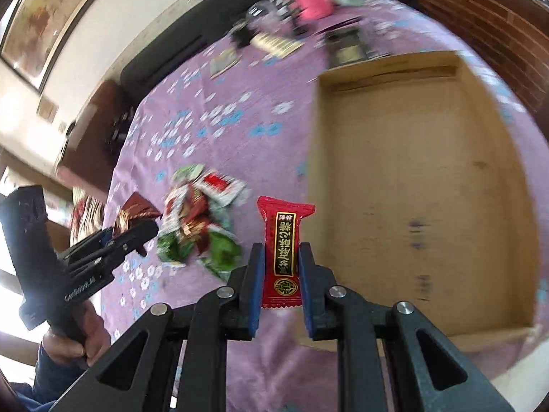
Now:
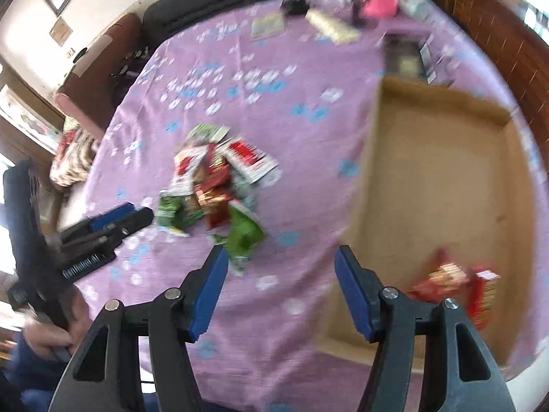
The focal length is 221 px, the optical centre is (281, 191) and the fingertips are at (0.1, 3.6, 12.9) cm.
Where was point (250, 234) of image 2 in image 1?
[229, 250]
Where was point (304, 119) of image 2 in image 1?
[263, 137]
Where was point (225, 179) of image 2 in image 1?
[203, 209]
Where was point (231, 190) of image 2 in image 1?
[211, 217]
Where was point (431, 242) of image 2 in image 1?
[405, 214]
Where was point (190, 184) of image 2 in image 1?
[177, 220]
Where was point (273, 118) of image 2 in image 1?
[237, 145]
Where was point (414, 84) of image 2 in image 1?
[348, 68]
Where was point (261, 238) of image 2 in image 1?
[240, 252]
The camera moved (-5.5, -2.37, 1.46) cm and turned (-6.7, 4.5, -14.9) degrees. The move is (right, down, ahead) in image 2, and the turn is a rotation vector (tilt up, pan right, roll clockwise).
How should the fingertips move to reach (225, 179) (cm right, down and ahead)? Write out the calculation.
Same point in image 1: (203, 209)
Lens distortion: too large to triangulate
Estimated depth ≈ 24.2 cm
Right of the camera ≈ -6.3 cm
Down from the camera ≈ -1.3 cm
Offset = (right, down, depth) - fingertips = (-6.3, -1.3, 24.2) - (0.1, 3.6, 12.9) = (-6.4, -4.9, 11.3) cm
Between the fingers? no
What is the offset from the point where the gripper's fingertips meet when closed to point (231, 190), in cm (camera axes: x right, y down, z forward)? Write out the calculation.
Same point in image 1: (211, 217)
Lens distortion: too large to triangulate
Estimated depth ≈ 24.3 cm
Right of the camera = (x - centre x) · depth / focal length = (231 - 281) · 24.3 / 221 = -5.5 cm
Down from the camera = (y - centre y) · depth / focal length = (190 - 191) · 24.3 / 221 = -0.1 cm
Offset = (right, down, depth) - fingertips = (-5.5, -0.1, 24.3) - (0.1, 3.6, 12.9) = (-5.6, -3.7, 11.4) cm
Between the fingers? no
